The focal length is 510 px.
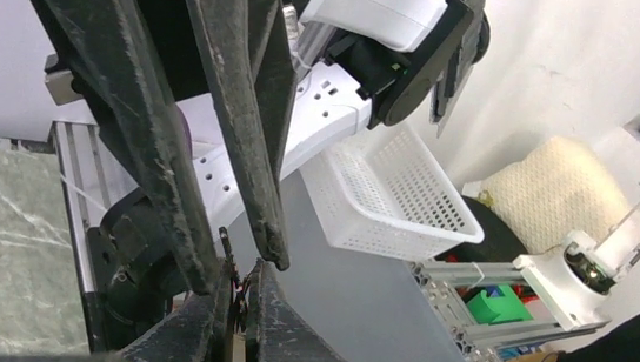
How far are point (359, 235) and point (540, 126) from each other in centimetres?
124.9

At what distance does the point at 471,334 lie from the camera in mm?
753

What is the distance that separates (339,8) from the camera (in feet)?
1.092

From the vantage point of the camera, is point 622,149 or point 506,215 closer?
point 506,215

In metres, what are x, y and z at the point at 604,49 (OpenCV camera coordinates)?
(0.833, -0.384, 1.605)

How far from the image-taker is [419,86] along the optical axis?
47.6 cm

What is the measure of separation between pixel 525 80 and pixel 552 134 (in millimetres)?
428

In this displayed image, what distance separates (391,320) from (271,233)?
0.642 meters

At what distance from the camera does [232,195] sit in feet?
1.384

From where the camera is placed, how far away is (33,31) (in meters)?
0.549

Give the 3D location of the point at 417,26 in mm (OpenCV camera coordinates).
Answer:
(76, -123, 421)

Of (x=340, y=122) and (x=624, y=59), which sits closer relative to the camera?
(x=340, y=122)

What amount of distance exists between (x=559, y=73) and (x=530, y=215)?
1.398ft

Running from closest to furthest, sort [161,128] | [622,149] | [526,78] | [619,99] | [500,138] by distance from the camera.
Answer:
[161,128] < [526,78] < [500,138] < [619,99] < [622,149]

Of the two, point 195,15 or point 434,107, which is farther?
point 434,107

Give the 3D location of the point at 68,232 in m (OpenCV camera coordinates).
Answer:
(-0.276, 0.056, 0.530)

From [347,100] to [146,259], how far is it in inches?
8.67

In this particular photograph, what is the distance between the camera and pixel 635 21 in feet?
5.193

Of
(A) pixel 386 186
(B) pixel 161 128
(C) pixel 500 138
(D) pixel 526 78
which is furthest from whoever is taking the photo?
(C) pixel 500 138

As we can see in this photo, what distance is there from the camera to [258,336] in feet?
0.283

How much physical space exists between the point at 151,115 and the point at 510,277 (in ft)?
3.069

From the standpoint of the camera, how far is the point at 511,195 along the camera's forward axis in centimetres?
159.4

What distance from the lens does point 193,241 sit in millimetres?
95
